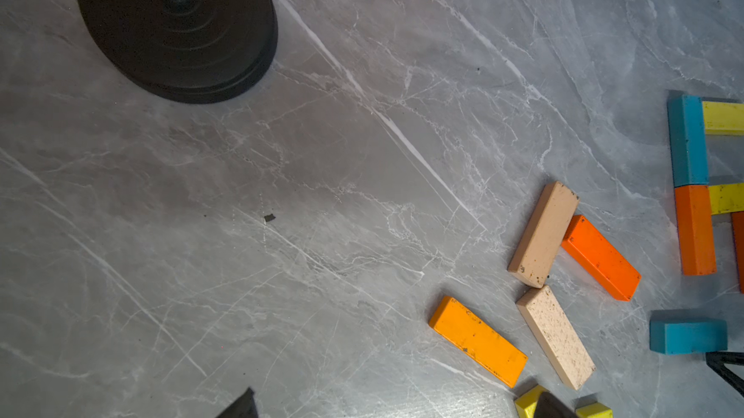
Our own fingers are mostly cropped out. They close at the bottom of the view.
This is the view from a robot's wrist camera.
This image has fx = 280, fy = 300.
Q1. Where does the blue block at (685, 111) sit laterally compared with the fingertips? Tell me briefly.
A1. About 30.5 cm to the right.

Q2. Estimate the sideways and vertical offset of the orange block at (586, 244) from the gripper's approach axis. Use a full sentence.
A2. It's 17.2 cm to the right and 2.6 cm down in the gripper's frame.

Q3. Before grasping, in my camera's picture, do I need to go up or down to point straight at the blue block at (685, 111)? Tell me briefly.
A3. Up, in the camera frame.

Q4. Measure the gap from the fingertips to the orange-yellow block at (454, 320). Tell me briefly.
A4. I estimate 13.6 cm.

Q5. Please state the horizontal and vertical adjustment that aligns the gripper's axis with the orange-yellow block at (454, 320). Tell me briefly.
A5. You'd move 4.4 cm to the right and 6.0 cm down.

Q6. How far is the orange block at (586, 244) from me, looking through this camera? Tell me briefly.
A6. That's 25.9 cm.

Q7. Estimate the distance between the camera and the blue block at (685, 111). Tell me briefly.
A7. It's 30.1 cm away.

